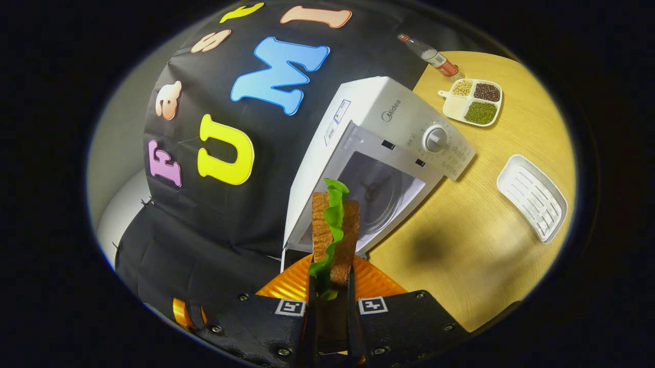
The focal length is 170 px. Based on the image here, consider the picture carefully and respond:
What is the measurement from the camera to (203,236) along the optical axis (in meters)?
0.705

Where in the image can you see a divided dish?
(472,102)

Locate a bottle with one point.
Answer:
(430, 53)

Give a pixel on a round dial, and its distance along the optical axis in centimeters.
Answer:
[435,139], 18.4 centimeters

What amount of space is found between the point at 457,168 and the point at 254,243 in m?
0.912

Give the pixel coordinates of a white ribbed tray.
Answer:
(532, 196)

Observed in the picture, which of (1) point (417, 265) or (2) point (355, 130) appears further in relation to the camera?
(1) point (417, 265)

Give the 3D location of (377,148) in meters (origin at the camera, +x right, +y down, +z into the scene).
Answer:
(0.069, -0.062, 0.221)

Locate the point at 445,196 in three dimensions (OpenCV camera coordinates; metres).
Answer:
(0.244, 0.022, 0.280)

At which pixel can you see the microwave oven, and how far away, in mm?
(378, 153), 228 mm

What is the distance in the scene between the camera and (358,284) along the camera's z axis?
85 mm

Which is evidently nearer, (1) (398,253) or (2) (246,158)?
(1) (398,253)

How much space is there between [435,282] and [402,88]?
14.76 inches

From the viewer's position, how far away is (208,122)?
0.486 metres

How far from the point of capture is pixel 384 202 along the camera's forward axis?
0.396m

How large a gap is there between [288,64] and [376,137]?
1.658 ft

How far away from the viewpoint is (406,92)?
0.496 feet

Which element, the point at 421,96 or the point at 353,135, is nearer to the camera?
the point at 353,135

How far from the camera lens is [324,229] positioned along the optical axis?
0.376 ft

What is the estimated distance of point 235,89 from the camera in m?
0.438

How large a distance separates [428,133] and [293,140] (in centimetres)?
49.1

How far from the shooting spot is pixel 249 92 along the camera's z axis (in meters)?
0.457

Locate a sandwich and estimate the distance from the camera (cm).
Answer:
(335, 233), 10.4 cm
